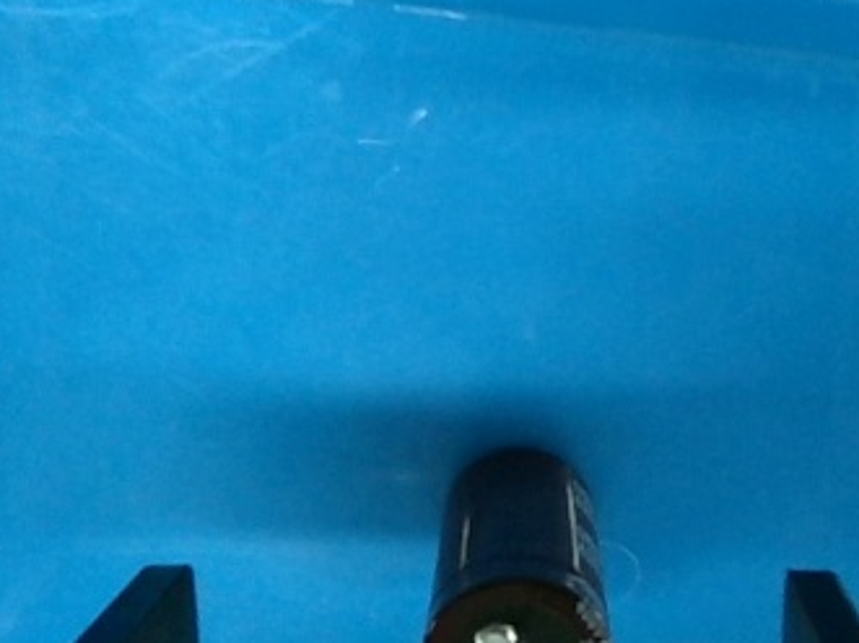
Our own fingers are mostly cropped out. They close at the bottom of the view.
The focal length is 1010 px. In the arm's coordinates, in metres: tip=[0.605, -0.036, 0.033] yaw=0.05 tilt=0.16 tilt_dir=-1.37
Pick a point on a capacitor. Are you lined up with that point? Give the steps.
Capacitor: at (522, 592)
Going straight down, the gripper lands at: (490, 629)
Offset right in the picture ≈ 0.006 m
Offset up in the picture ≈ 0.012 m
Picture right, in the arm's axes = (cos(yaw), sin(yaw)) = (cos(0.05), sin(0.05)) = (0.999, 0.050)
Picture up, in the arm's axes = (-sin(yaw), cos(yaw)) = (-0.050, 0.999)
Move = offset right * picture right + offset up * picture up = 0.006 * (0.999, 0.050) + 0.012 * (-0.050, 0.999) = (0.005, 0.012) m
Goal = tip + move = (0.605, -0.036) + (0.005, 0.012) = (0.610, -0.024) m
Length of the move = sqrt(0.005^2 + 0.012^2) = 0.013 m
Lined up (within 0.02 m)? 0.013 < 0.02, so yes
